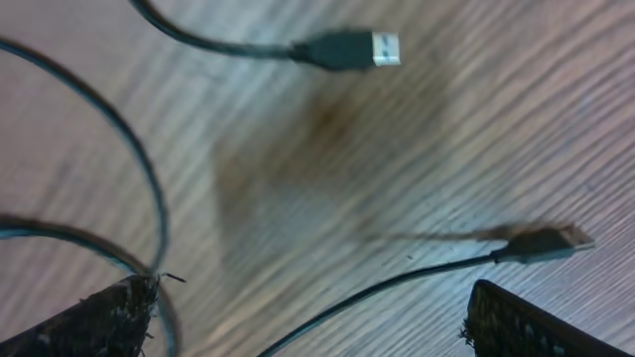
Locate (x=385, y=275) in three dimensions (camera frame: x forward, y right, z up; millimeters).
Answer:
(182, 40, -56)

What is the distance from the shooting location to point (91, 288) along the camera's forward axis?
19.1 centimetres

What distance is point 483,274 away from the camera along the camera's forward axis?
17.9cm

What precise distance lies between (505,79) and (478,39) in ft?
0.077

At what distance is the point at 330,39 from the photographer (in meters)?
0.147

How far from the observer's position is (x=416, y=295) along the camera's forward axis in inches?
7.27

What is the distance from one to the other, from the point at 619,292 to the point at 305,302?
17.7 cm

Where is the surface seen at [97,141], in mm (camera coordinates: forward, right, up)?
(167, -113, 19)

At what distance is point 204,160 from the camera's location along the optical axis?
0.168m

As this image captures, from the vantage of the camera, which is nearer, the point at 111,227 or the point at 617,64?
the point at 617,64

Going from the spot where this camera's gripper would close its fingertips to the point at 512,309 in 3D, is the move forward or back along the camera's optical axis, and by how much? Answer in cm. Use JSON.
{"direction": "back", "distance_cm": 1.9}

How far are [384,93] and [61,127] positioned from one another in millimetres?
166

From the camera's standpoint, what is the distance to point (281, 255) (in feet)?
0.593

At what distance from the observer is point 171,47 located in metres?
0.153

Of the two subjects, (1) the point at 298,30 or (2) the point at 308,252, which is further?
(2) the point at 308,252

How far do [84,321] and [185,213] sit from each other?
4.40 inches

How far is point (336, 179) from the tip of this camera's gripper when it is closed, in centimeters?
8.1

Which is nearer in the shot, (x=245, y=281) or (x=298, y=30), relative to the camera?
(x=298, y=30)

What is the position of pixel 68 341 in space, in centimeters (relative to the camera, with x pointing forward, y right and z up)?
(6.3, -4.9, -3.3)

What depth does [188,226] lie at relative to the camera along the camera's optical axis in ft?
0.585

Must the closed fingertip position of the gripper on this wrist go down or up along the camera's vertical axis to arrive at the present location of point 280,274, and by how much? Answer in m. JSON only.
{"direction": "down", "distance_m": 0.021}

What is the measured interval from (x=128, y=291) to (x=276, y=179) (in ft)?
0.311

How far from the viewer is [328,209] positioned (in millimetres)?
172

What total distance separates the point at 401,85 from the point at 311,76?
43 mm

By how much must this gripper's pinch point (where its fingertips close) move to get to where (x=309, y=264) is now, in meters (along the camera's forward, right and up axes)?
(0.087, -0.003, -0.014)
